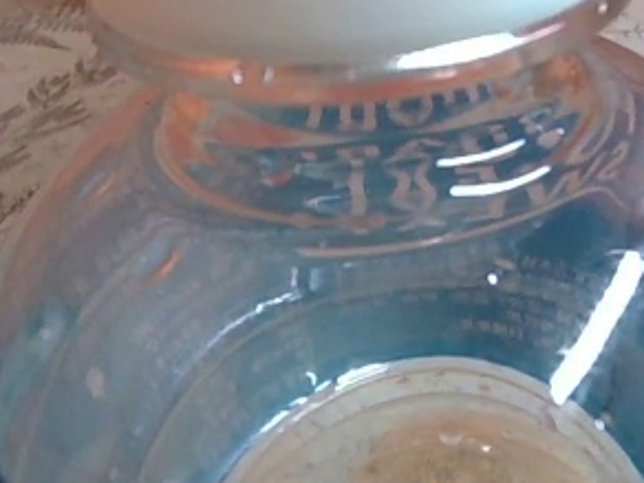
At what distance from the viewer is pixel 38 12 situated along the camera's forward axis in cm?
38.6

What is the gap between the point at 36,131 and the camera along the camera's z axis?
12.01 inches

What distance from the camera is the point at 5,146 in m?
0.298

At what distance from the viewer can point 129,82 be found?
1.080 feet
